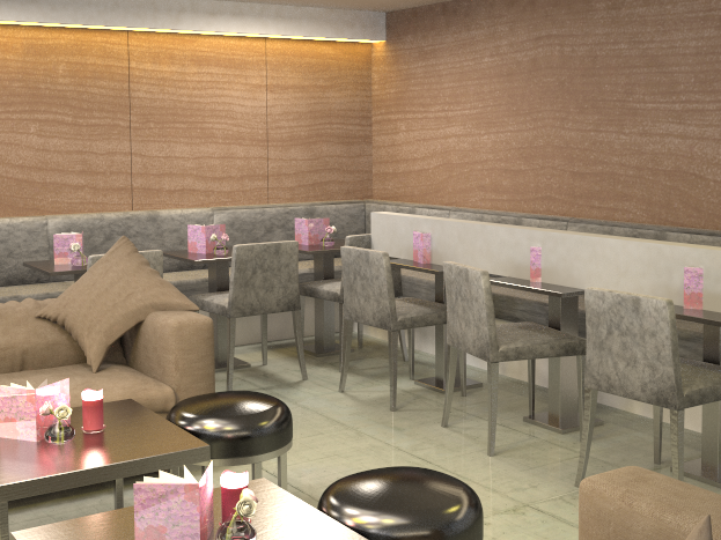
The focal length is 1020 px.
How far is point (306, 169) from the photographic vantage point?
7.15m

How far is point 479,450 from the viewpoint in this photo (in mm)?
4321

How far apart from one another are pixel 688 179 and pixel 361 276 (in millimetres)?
1697

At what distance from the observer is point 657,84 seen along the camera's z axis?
16.9 ft

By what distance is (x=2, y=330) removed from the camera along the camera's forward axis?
13.2 feet

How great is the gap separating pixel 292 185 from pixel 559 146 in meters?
2.08

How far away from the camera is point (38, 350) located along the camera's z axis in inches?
160

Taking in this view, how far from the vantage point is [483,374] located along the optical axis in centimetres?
565

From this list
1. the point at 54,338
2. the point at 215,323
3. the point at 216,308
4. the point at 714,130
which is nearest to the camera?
the point at 54,338

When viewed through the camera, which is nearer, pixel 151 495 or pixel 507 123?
pixel 151 495

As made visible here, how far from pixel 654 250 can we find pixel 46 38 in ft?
12.8

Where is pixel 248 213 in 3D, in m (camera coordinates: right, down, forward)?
(-0.74, -0.38, 6.75)

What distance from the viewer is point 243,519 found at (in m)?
2.31

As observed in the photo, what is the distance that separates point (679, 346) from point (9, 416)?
2786mm

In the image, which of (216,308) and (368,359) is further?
(368,359)

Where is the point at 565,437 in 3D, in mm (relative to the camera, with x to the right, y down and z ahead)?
(890, 726, 4476)

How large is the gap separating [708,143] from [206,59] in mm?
3307

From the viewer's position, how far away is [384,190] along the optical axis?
7334 mm

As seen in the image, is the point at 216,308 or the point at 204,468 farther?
the point at 216,308

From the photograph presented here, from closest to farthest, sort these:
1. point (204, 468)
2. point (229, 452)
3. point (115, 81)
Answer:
point (229, 452), point (204, 468), point (115, 81)

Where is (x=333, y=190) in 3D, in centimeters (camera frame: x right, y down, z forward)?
(-19, -57, 729)

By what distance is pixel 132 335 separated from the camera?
421cm

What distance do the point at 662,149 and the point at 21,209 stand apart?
3.70m
